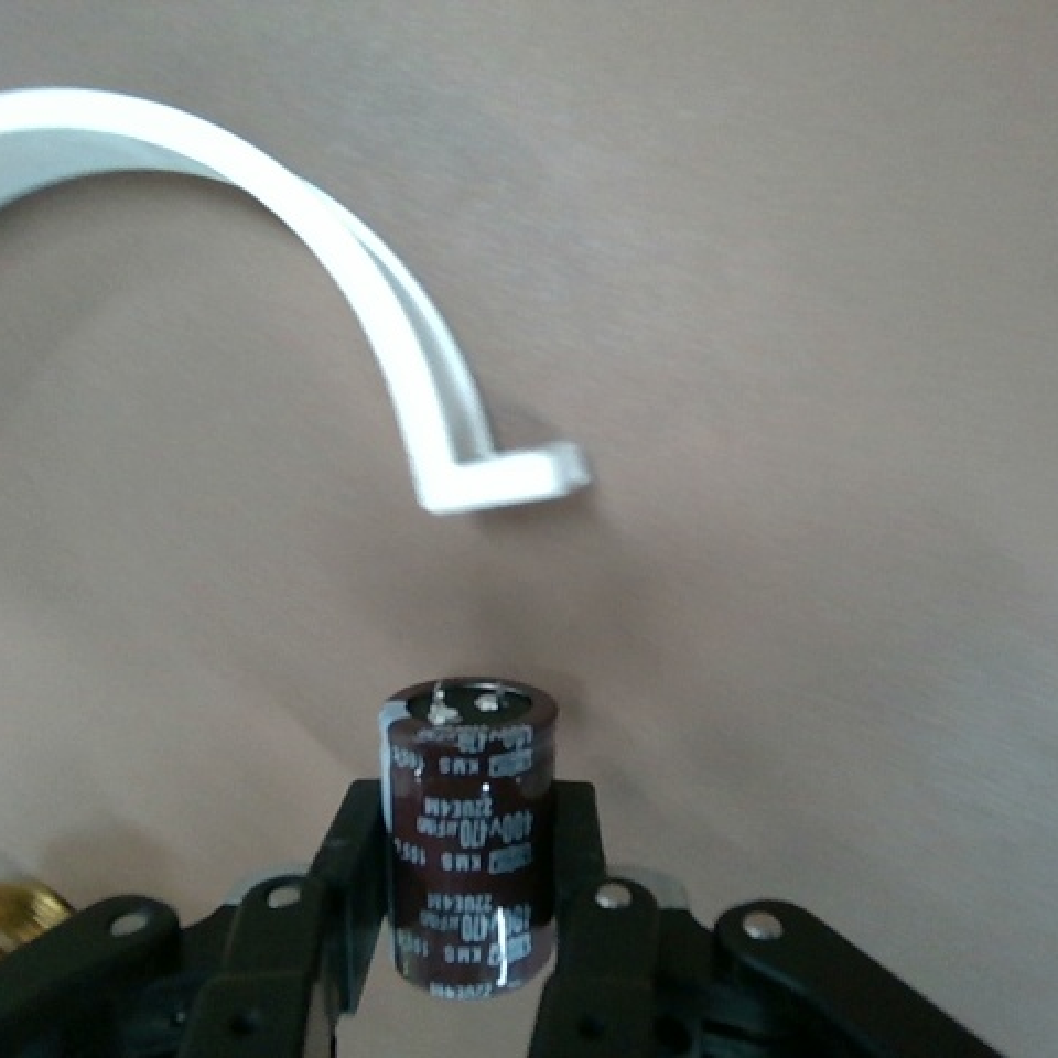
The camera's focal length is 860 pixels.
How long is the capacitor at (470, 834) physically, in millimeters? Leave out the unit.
52

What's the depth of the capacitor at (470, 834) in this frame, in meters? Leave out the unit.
0.134

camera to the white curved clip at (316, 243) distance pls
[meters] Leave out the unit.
0.151

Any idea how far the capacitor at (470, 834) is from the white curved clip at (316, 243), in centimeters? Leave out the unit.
10.4

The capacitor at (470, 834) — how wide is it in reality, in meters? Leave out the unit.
0.027

